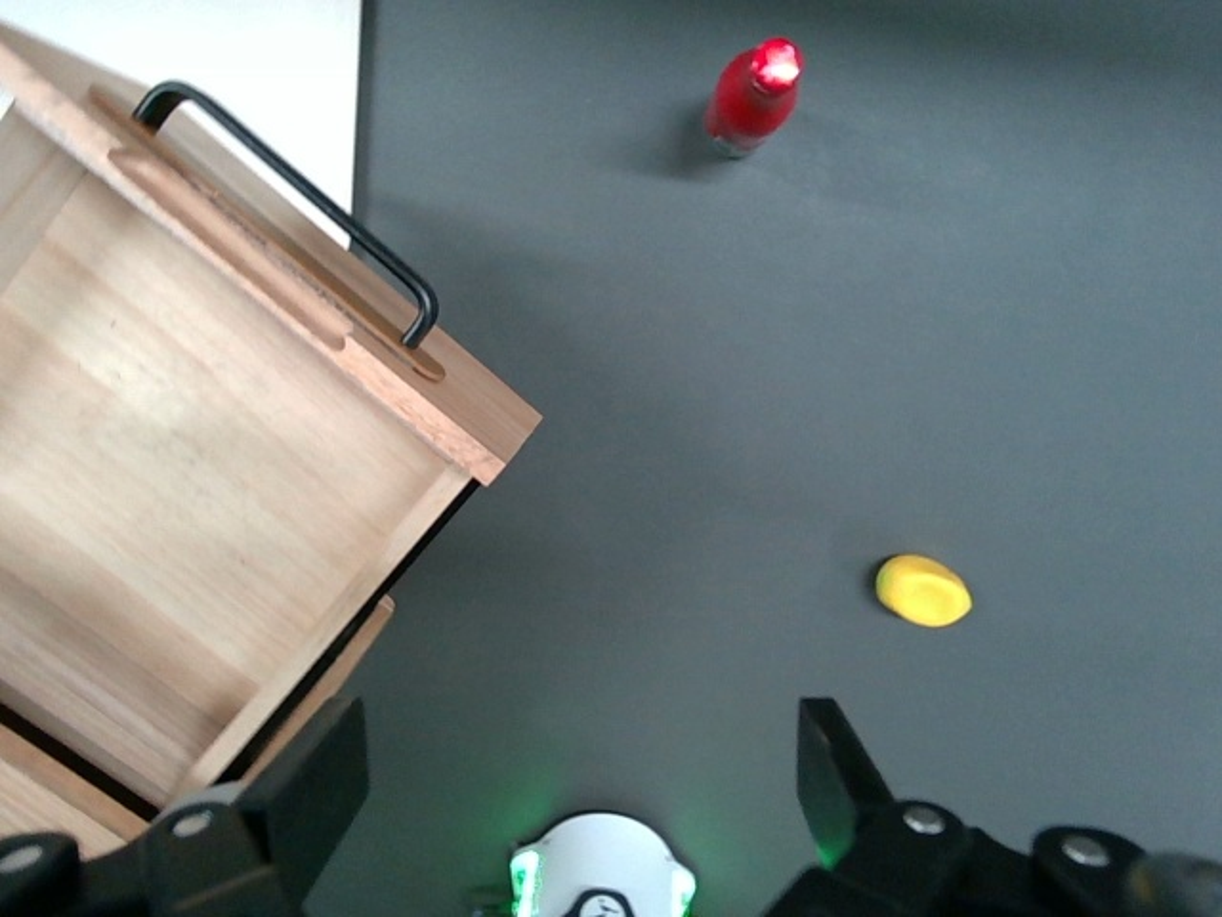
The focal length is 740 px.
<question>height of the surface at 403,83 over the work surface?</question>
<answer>0.0 cm.</answer>
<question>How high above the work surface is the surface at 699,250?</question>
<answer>0.0 cm.</answer>
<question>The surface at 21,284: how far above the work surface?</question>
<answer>18.1 cm.</answer>
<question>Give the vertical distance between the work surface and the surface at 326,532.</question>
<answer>19.1 cm.</answer>
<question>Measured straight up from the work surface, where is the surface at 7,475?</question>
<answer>18.8 cm.</answer>
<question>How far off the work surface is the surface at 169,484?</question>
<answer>18.8 cm.</answer>
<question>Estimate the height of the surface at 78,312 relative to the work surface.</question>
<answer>18.2 cm.</answer>
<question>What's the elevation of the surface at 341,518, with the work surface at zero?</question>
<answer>19.1 cm.</answer>
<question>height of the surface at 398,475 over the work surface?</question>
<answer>19.0 cm.</answer>
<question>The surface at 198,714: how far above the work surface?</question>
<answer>20.7 cm.</answer>
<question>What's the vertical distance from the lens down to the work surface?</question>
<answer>63.1 cm.</answer>
